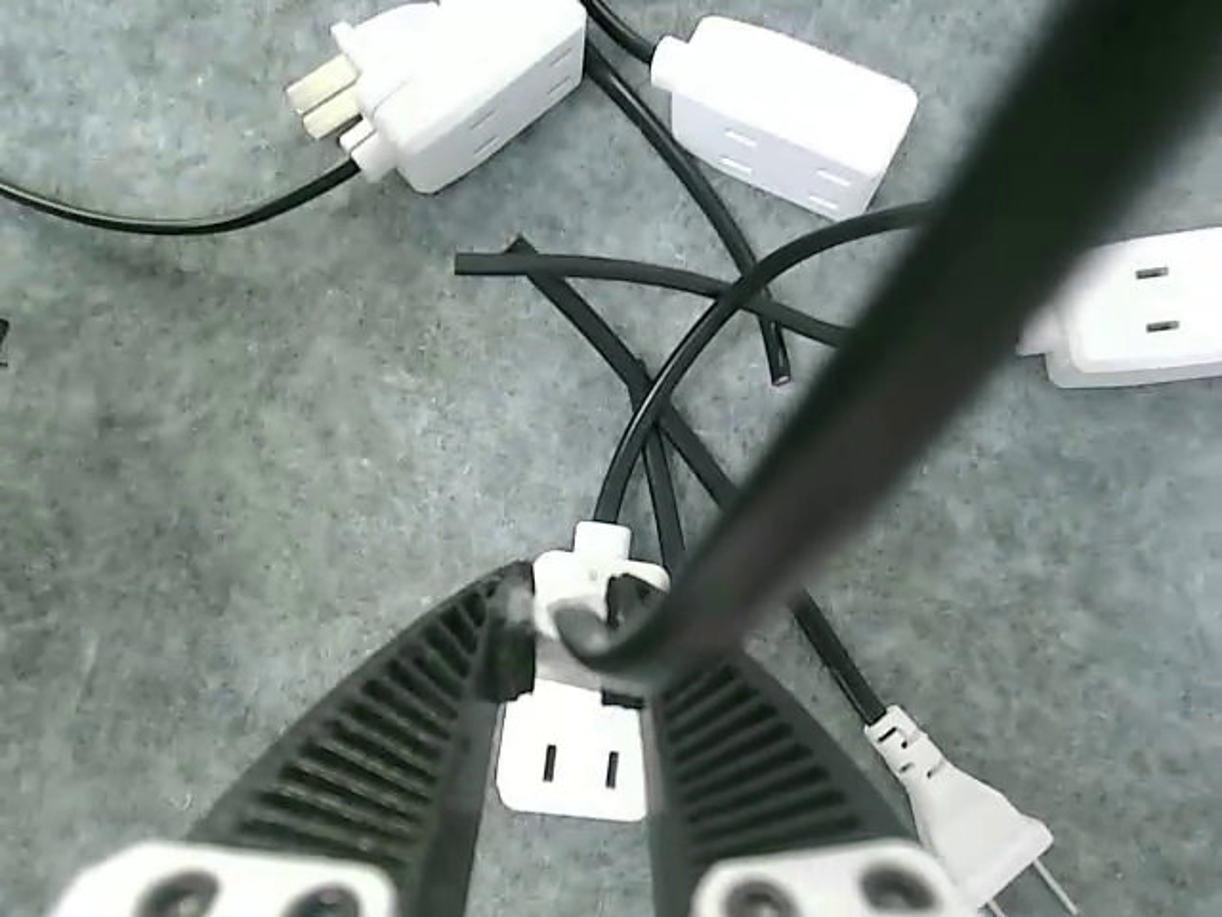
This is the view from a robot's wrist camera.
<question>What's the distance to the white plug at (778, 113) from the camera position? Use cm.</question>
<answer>18.9</answer>
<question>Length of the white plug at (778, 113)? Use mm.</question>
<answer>57</answer>
